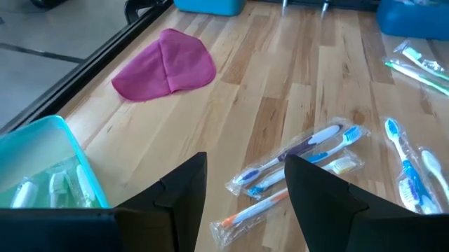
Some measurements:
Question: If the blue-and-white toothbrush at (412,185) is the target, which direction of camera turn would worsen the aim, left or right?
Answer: left

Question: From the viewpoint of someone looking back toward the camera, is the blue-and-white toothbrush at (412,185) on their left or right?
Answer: left

